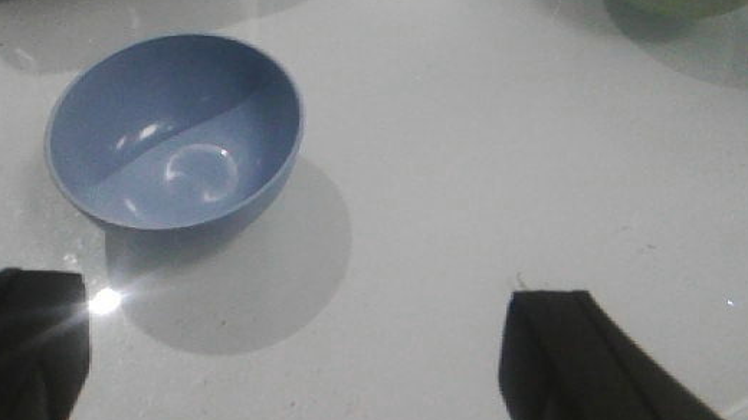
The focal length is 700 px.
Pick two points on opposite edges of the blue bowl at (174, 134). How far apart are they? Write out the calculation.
Real span ~ 13.3 cm
Opposite edges: (48, 132), (301, 132)
Apparent span = 301 - 48 = 253 px
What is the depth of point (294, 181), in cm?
41.5
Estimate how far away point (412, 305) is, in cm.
36.4
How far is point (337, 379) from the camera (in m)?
0.343
